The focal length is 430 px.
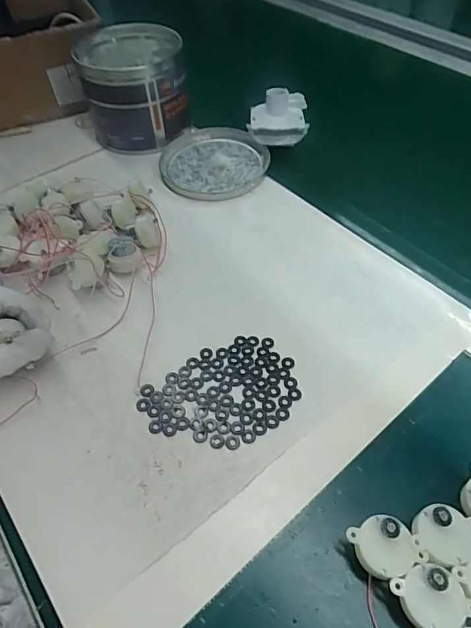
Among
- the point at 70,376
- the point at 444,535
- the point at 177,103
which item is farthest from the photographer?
the point at 177,103

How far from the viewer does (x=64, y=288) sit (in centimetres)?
40.8

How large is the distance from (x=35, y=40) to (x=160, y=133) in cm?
17.3

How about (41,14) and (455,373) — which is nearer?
(455,373)

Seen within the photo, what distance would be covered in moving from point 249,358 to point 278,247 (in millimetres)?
143

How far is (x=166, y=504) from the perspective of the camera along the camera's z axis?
0.938ft

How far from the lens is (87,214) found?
1.428 feet

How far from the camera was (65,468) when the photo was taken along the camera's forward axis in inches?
11.88

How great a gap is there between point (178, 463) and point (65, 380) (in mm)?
116

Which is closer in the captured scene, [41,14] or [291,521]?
[291,521]

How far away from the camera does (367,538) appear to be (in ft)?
0.819

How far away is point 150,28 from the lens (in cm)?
52.0

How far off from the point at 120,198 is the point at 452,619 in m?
0.425

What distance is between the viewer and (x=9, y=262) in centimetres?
39.8

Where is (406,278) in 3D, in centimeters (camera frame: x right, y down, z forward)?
(15.9, -3.4, 39.9)

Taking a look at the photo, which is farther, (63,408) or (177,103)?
(177,103)

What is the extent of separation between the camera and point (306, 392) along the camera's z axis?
0.334 meters

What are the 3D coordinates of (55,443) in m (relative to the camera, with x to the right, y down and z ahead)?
(-0.131, 0.095, 0.311)

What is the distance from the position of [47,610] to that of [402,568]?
209 millimetres

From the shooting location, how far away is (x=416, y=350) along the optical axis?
35.1cm

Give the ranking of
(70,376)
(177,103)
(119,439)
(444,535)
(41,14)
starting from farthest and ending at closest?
(41,14)
(177,103)
(70,376)
(119,439)
(444,535)

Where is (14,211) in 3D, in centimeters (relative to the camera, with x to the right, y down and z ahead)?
(-22.7, -10.5, 43.9)

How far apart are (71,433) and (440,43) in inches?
32.00
